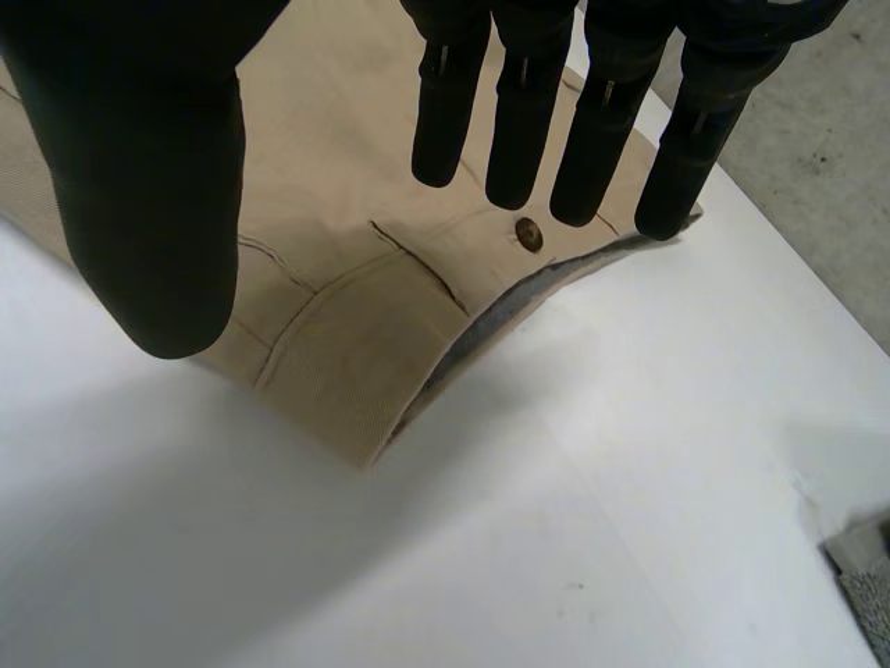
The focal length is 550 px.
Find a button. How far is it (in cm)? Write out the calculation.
Position in the image: (527, 231)
Endpoints: (520, 218), (537, 252)
Apparent size = √((537 − 520)² + (252 − 218)²) = 38 px
Physical size ≈ 2.0 cm
Depth = focal length × physical size / apparent size = 550 × 2.0 / 38 = 28.9 cm
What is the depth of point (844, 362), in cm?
48.1
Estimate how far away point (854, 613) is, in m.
0.27
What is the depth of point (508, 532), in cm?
19.0
